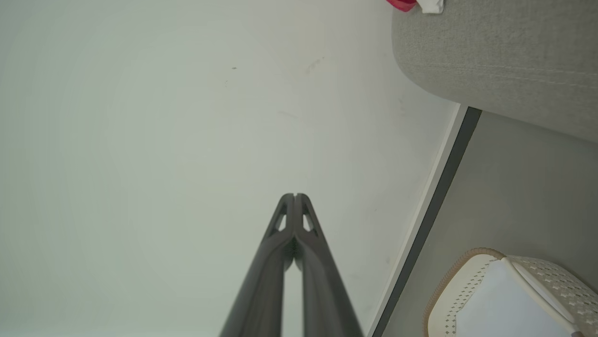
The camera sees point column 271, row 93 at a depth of 526 millimetres.
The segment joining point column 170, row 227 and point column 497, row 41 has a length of 748 millimetres.
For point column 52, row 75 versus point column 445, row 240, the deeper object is point column 445, row 240.
